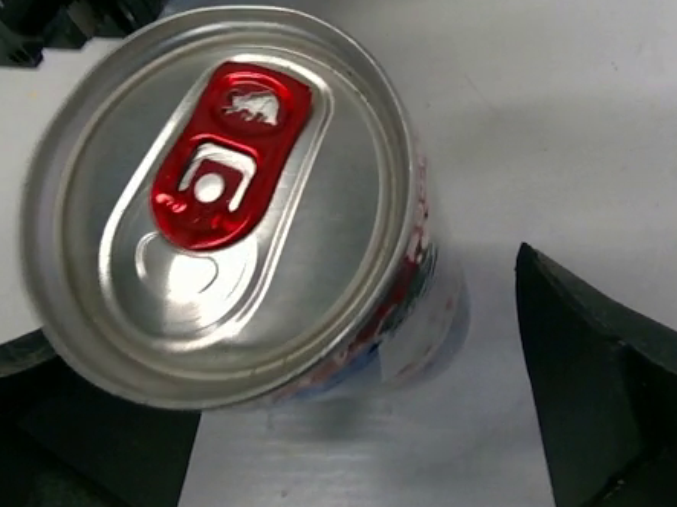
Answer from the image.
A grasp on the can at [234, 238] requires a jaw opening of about 5cm.
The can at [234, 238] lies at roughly 7cm from the camera.
